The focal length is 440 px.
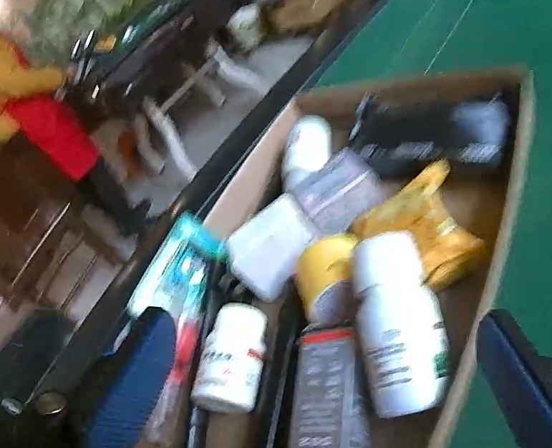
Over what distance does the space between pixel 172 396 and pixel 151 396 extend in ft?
0.55

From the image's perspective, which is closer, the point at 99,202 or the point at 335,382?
the point at 335,382

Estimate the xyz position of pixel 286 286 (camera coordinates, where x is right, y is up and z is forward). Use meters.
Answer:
(0.006, -0.038, 0.269)

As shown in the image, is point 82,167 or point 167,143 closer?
point 82,167

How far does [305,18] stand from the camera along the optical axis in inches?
98.52

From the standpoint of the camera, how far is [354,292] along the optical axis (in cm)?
20.6

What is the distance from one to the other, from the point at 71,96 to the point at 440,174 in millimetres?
1825

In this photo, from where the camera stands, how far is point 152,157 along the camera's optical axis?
2.40 metres

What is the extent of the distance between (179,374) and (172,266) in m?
0.07

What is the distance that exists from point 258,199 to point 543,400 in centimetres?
29.1

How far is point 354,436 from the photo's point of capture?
6.77 inches

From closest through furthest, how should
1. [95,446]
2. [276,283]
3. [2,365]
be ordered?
1. [95,446]
2. [2,365]
3. [276,283]

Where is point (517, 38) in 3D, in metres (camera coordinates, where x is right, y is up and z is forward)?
(0.210, 0.163, 0.319)

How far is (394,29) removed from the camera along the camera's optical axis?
0.45 m

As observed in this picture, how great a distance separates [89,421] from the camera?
0.07 metres

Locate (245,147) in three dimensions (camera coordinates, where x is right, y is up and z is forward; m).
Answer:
(-0.030, 0.075, 0.429)

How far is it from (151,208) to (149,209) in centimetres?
1.3

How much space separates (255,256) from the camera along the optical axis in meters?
0.26

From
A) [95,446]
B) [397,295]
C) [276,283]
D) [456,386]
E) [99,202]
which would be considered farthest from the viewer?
[99,202]

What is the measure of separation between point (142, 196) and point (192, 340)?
2204 millimetres

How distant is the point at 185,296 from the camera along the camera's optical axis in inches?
11.16

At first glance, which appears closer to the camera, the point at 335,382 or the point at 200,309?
the point at 335,382

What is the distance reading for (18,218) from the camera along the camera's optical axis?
2440 millimetres
